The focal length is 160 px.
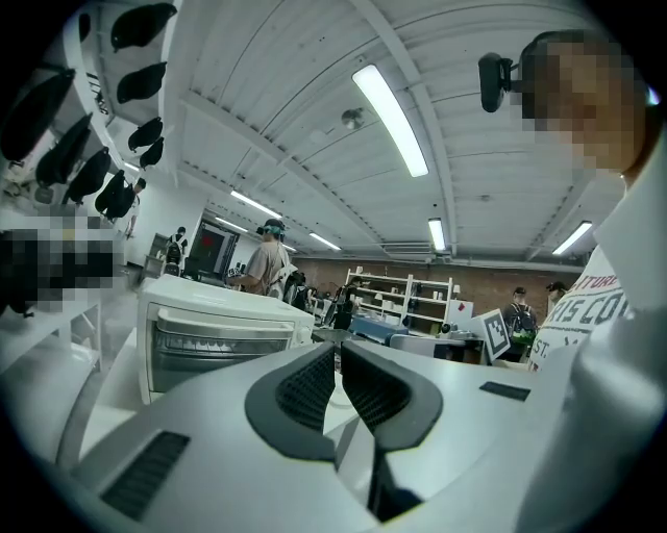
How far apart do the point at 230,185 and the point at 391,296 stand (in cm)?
496.1

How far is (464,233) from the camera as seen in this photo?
2.727 meters

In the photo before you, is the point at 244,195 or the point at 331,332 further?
the point at 244,195

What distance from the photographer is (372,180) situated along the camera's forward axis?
2254 mm

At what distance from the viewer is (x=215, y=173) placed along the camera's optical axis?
270.1 cm

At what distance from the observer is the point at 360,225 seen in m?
3.548

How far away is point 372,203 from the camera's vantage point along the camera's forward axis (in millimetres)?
2869

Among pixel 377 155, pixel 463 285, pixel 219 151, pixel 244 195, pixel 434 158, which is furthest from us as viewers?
pixel 463 285

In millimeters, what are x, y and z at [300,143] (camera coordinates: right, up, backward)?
(-441, 1589, -1742)

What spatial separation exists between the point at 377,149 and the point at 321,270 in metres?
4.313

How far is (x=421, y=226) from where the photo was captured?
10.298ft

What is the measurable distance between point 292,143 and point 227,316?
2.389 metres

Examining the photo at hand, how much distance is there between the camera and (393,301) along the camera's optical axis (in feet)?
13.214

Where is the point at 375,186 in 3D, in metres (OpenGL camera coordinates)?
(0.677, 1.271, -2.390)

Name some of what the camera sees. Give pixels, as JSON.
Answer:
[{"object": "toaster oven", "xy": [208, 337]}]

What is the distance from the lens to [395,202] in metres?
2.637

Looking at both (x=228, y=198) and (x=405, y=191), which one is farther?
(x=228, y=198)

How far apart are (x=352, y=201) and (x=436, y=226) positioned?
1593mm
